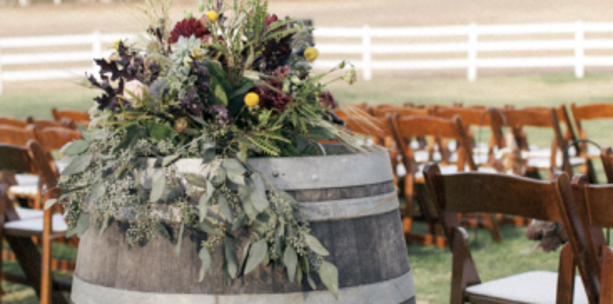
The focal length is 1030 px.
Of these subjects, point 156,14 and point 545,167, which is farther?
point 545,167

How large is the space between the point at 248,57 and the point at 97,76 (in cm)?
40

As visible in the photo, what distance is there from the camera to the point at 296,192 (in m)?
2.36

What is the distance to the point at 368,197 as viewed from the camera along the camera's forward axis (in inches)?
97.4

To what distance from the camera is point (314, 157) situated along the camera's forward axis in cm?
238

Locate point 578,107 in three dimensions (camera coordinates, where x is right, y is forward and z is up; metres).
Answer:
(2.18, 8.23, 0.35)

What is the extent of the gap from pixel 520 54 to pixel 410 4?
34.2ft

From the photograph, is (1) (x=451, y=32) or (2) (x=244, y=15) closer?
(2) (x=244, y=15)

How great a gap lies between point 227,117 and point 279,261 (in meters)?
0.35

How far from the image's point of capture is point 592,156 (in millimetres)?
8988

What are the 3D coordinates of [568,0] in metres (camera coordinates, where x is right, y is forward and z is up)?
(8.62, 33.85, 4.96)

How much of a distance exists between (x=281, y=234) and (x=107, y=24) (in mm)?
30372

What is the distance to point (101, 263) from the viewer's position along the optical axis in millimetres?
2477

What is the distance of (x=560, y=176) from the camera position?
10.1ft

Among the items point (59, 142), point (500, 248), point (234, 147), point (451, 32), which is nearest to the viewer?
point (234, 147)

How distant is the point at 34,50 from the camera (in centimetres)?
2764

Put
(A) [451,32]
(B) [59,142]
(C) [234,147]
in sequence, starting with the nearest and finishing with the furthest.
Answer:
(C) [234,147], (B) [59,142], (A) [451,32]

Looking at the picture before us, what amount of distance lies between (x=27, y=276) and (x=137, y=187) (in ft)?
11.6

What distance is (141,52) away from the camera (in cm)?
250

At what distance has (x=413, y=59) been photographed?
25.2m

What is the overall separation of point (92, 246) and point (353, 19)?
30111 millimetres

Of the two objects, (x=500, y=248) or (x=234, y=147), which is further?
(x=500, y=248)

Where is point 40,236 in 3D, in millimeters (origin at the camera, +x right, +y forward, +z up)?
(-1389, 5369, -442)
